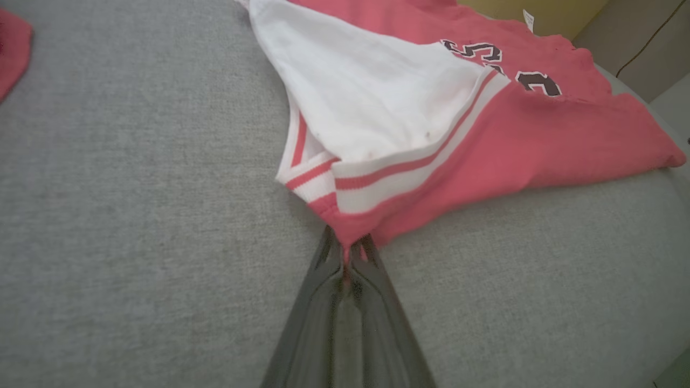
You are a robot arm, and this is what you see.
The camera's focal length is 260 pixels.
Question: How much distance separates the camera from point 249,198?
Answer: Roughly 0.106 m

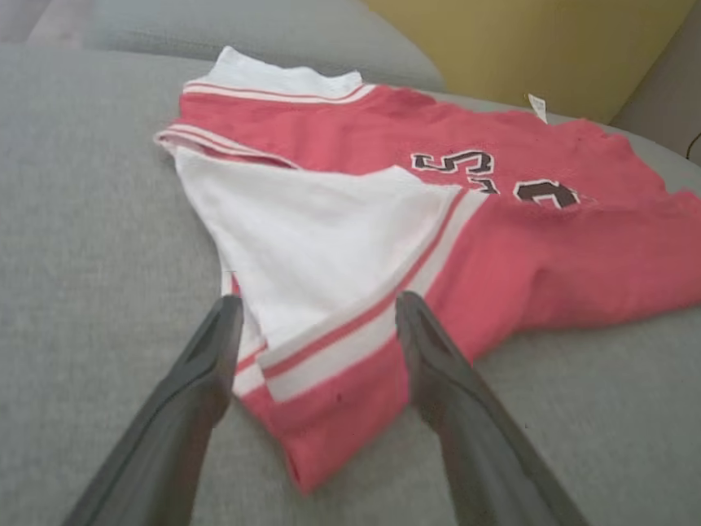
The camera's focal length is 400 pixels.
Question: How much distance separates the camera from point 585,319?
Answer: Roughly 0.209 m

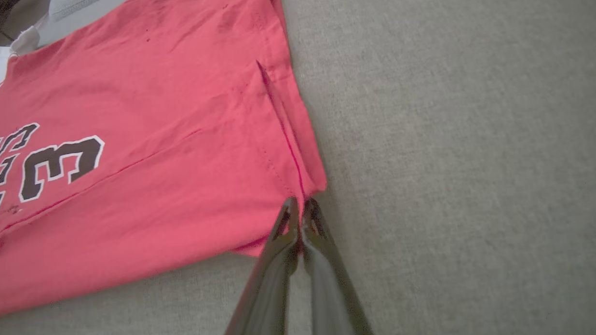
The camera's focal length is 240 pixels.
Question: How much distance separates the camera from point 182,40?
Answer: Roughly 0.191 m

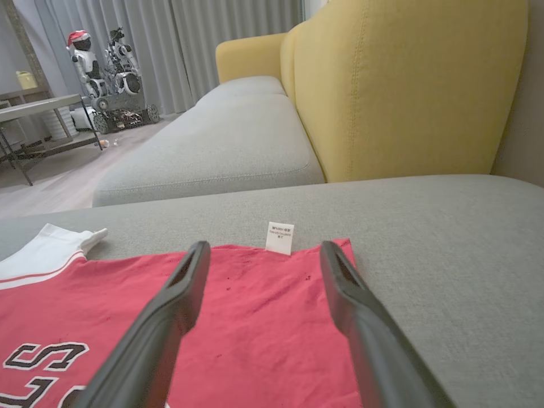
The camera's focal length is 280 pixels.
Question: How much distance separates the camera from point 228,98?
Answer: Roughly 1.465 m

